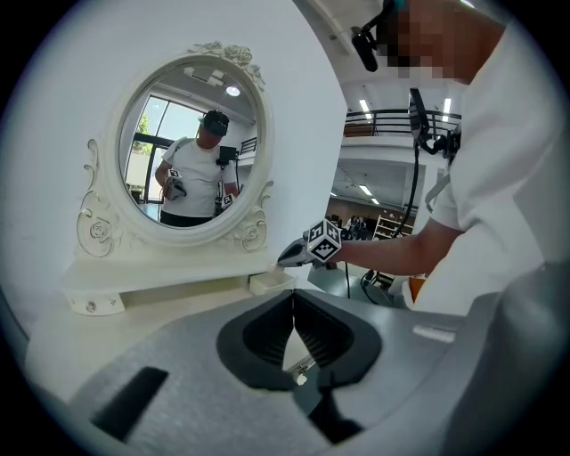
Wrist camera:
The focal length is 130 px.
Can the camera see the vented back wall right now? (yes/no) No.
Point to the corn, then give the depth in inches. Not in view.
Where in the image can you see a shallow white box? column 270, row 283
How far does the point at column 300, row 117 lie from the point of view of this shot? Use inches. Approx. 22.7 inches.
